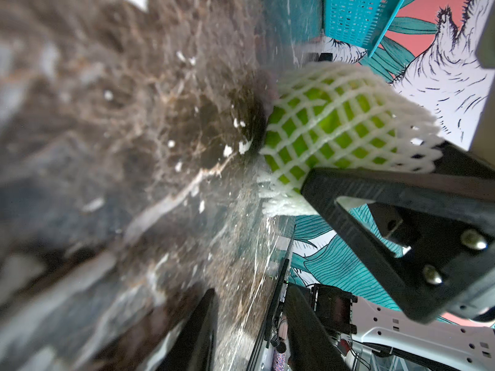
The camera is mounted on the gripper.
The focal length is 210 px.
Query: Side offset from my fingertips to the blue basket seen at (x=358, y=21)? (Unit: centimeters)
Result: right by 18.2 cm
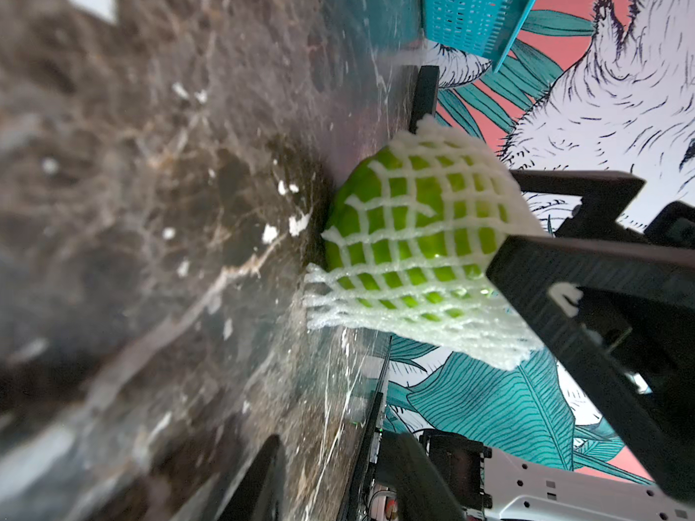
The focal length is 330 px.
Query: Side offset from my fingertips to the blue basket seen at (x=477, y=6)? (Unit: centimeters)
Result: right by 14.4 cm
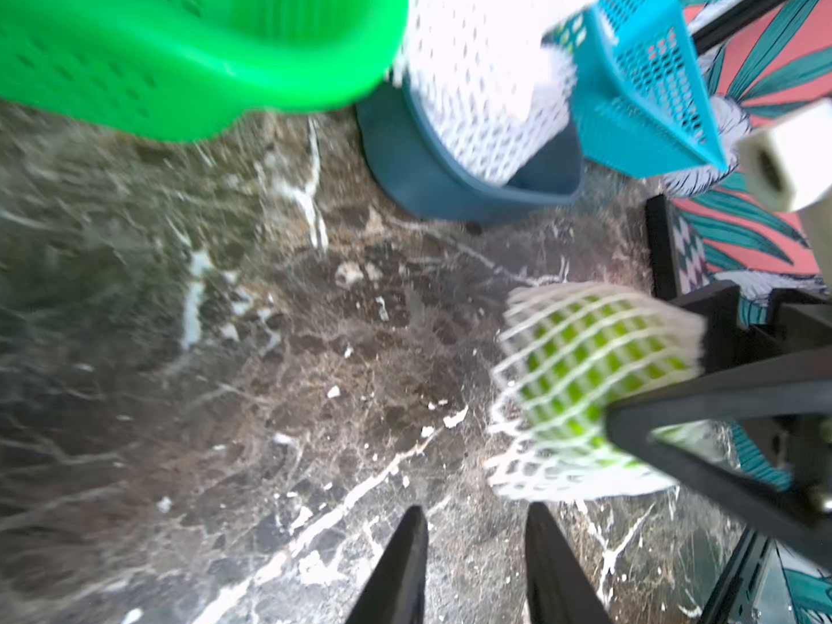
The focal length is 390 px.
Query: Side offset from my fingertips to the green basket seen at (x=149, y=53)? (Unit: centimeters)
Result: left by 6.9 cm
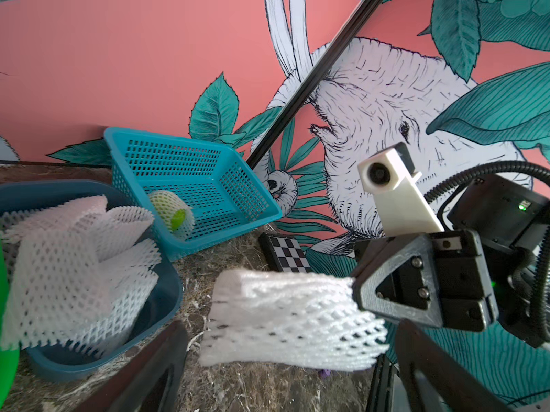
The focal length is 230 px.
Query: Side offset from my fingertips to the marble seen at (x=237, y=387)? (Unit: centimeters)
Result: left by 8.5 cm
